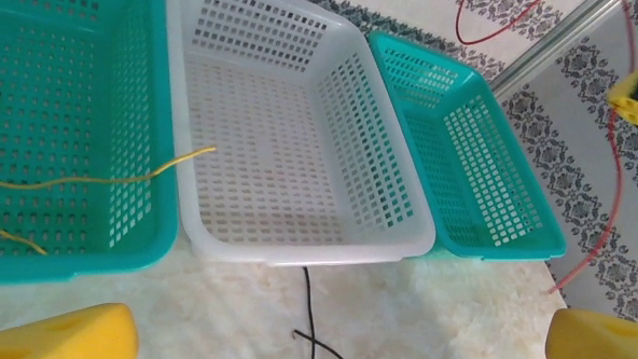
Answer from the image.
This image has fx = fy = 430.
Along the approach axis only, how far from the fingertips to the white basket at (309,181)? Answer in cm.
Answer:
39.9cm.
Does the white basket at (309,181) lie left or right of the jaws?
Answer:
Left.
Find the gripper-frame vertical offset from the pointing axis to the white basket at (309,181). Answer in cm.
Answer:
Down 16.6cm.
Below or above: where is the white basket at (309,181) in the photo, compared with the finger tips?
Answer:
Above.
